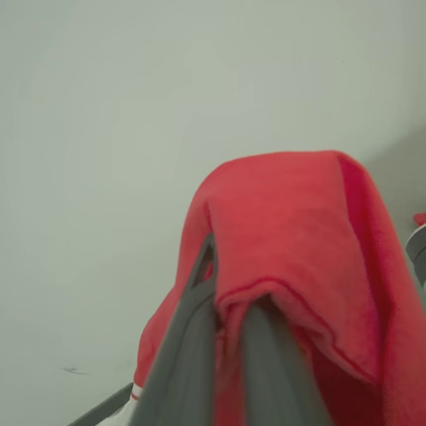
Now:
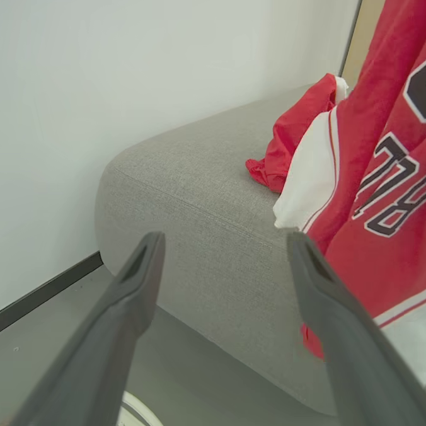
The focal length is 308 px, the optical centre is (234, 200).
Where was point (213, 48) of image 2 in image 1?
[360, 105]
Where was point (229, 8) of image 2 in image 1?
[372, 69]
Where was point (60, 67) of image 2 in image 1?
[251, 150]
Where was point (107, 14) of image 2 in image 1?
[281, 105]
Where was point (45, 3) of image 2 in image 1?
[243, 110]
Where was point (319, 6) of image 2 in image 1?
out of view
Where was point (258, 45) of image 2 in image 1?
[400, 90]
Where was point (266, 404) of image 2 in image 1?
out of view
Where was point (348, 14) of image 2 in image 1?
out of view
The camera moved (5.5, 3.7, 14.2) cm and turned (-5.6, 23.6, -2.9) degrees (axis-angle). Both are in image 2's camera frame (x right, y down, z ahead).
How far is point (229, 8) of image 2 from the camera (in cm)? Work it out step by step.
Match in image 1: (372, 69)
Lens distortion: too large to triangulate
Depth by eye ≈ 75.1 cm
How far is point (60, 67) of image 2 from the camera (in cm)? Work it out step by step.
Match in image 1: (251, 150)
Lens distortion: too large to triangulate
Depth by eye ≈ 48.4 cm
